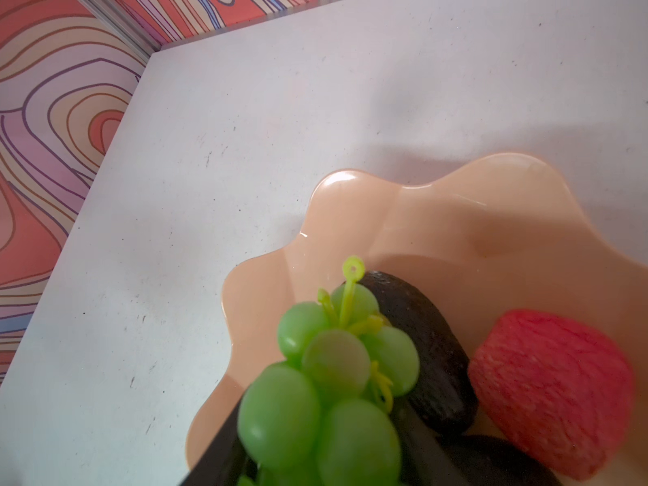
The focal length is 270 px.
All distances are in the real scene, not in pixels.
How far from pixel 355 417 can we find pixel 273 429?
2.0cm

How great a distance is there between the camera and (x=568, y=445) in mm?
98

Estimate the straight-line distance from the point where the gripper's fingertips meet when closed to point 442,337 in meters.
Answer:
0.08

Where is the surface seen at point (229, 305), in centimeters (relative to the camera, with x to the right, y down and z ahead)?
(-6.6, 4.1, 18.8)

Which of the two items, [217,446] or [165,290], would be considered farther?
[165,290]

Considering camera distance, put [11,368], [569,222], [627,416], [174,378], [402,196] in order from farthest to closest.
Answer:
1. [11,368]
2. [174,378]
3. [402,196]
4. [569,222]
5. [627,416]

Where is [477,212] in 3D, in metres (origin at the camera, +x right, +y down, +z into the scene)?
(0.082, -0.015, 0.148)

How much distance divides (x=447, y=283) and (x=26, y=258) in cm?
69.7

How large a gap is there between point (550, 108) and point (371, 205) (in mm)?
142

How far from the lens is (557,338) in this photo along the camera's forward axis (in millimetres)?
108

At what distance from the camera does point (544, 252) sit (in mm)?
134

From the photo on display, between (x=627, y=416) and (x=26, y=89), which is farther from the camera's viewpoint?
(x=26, y=89)

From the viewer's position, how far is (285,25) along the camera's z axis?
1.178 feet

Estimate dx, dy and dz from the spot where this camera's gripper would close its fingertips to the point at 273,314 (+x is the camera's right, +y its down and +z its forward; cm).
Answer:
(-3.4, -0.1, 10.4)

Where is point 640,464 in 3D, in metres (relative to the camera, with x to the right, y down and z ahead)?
(0.126, 0.082, 0.113)

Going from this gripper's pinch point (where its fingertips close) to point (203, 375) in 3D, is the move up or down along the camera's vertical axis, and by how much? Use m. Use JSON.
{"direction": "down", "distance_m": 0.069}

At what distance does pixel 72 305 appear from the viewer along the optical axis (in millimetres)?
405

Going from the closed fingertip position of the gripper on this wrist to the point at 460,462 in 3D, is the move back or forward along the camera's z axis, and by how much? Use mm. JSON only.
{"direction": "forward", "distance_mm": 28}

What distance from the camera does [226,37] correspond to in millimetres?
422

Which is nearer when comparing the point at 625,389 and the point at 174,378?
the point at 625,389

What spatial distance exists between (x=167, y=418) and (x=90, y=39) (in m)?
0.64

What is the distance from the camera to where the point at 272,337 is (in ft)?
0.65

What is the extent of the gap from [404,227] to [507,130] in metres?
0.11

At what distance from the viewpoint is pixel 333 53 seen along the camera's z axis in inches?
11.92

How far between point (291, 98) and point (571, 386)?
32.1cm

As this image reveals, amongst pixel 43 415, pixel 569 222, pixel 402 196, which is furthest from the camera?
pixel 43 415

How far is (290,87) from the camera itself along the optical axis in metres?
0.32
